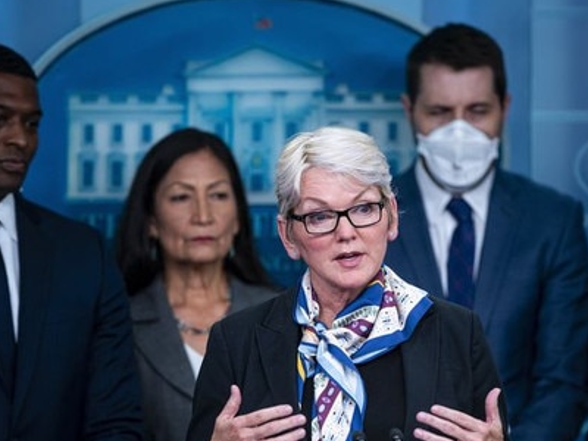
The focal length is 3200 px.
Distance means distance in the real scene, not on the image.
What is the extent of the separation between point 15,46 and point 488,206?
6.68ft

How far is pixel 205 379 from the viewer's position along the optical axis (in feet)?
21.8

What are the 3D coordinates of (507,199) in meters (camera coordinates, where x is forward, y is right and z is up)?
(9.76, 0.65, 0.07)

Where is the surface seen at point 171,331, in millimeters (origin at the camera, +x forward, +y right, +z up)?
(9468, -363, -328)

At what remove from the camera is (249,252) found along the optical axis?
10020 mm

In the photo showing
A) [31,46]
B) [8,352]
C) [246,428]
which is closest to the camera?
[246,428]

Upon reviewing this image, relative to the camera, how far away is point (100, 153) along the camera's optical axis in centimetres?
1102

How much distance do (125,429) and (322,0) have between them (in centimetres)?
287

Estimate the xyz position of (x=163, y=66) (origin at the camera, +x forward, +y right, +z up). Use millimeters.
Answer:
(11089, -450, 532)

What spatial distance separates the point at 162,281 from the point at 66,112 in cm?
139

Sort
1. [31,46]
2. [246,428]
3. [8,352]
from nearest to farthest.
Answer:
[246,428]
[8,352]
[31,46]

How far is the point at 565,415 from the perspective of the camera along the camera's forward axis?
30.3ft

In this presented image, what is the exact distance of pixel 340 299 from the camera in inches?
262

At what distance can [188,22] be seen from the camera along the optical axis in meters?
11.0

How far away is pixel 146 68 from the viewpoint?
36.3ft

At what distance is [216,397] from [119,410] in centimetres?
207

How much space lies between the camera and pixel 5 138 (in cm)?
876

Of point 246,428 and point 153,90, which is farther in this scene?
point 153,90

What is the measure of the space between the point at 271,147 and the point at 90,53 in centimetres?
73

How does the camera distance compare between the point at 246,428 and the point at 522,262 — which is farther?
the point at 522,262

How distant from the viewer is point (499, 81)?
9.80m

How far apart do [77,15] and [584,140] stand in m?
1.80
